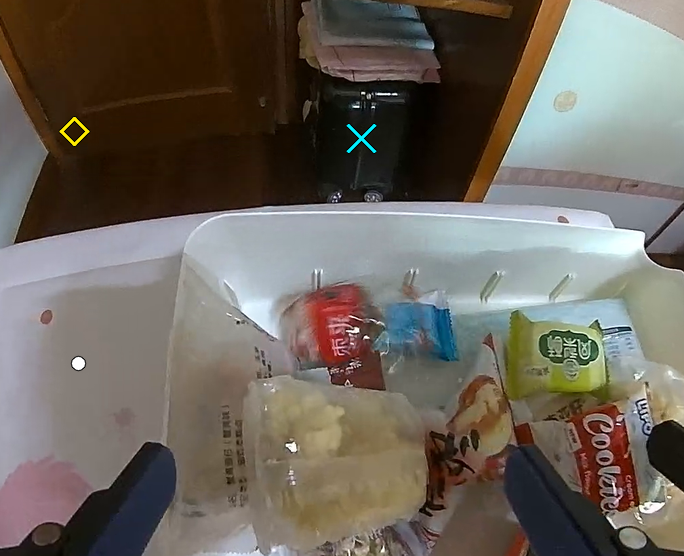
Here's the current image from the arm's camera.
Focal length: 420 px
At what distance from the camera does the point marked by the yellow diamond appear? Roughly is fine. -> Approximately 117 centimetres.
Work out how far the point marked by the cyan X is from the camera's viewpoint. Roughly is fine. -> Approximately 98 centimetres.
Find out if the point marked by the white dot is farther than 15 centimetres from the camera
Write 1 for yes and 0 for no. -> 1
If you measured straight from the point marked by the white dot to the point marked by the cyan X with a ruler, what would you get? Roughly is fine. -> Approximately 86 centimetres.
